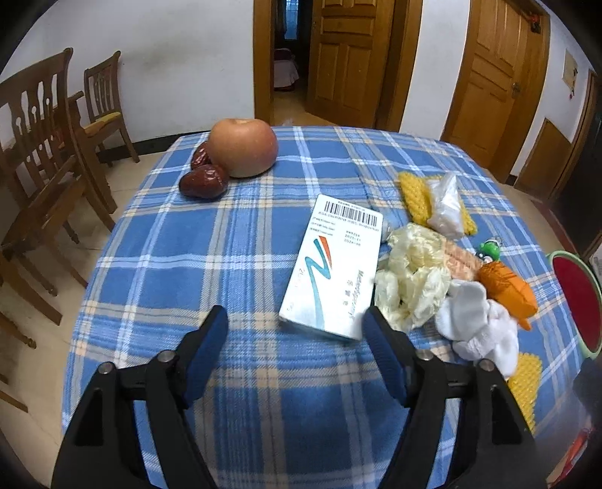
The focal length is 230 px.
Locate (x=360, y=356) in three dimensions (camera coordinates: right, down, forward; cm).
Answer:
(3.8, 6.6, 12.7)

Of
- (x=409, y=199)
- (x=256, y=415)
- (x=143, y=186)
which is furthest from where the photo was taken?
(x=143, y=186)

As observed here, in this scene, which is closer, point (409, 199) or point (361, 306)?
point (361, 306)

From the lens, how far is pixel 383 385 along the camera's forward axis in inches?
4.48

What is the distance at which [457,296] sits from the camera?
11.2cm

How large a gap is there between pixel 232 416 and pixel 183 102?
168.7 cm

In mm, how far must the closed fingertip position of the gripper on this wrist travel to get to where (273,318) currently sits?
22

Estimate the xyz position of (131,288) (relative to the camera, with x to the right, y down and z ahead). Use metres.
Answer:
(-0.133, 0.031, 0.148)

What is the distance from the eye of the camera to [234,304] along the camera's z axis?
147 millimetres

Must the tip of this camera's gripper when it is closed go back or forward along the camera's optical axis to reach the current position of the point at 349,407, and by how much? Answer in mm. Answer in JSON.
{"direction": "back", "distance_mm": 25}

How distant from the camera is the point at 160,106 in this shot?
1162 millimetres

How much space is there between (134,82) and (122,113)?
0.264 m

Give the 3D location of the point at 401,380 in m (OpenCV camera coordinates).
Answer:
(0.036, 0.046, 0.065)

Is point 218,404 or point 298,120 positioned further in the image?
point 298,120

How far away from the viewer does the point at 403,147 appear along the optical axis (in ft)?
1.037

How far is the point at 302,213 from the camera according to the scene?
0.206 meters

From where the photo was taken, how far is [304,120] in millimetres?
1861

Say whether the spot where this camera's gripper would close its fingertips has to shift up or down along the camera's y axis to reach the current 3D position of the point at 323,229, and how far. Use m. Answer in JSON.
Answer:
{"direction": "up", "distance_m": 0.047}

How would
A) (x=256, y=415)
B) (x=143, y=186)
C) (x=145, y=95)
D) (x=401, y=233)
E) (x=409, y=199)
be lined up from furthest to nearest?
1. (x=145, y=95)
2. (x=143, y=186)
3. (x=409, y=199)
4. (x=401, y=233)
5. (x=256, y=415)

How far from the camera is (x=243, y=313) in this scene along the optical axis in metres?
0.143

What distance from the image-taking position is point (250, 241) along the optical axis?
0.182 m

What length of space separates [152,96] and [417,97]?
1.775 m

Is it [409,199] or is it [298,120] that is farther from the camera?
[298,120]

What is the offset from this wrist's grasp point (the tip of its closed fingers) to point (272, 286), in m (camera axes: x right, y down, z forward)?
(-0.017, -0.009, 0.027)

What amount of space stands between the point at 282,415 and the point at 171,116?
1760 mm

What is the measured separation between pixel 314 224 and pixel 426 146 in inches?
12.81

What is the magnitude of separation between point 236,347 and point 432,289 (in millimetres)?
116
